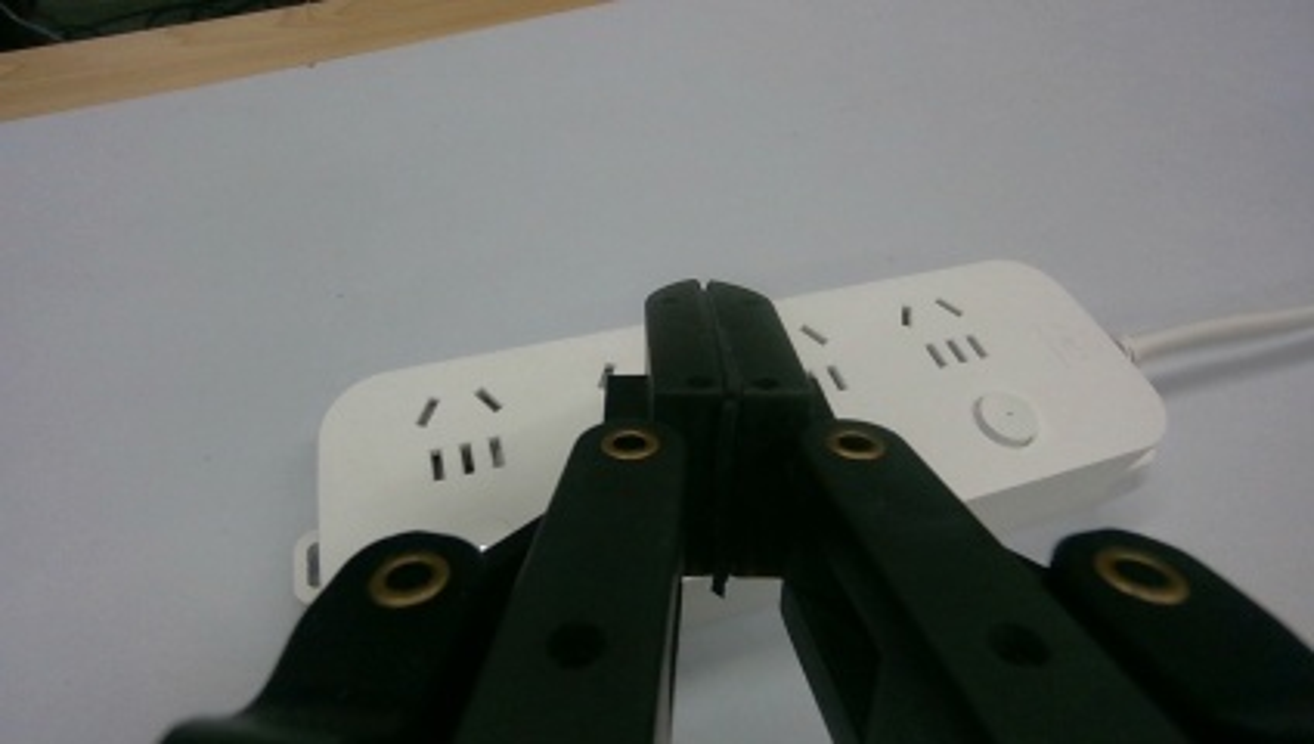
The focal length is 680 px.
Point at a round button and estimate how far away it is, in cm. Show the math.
Pixel: (1005, 416)
Edge pixels: (977, 421), (1036, 421)
Size in the image = 1036 - 977 = 59 px
Physical size: about 1.5 cm
Distance from the camera = focal length * physical size / size in the image = 680 * 1.5 / 59 = 17.3 cm
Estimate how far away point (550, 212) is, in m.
0.251
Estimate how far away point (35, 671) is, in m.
0.146
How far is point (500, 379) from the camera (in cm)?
16.2
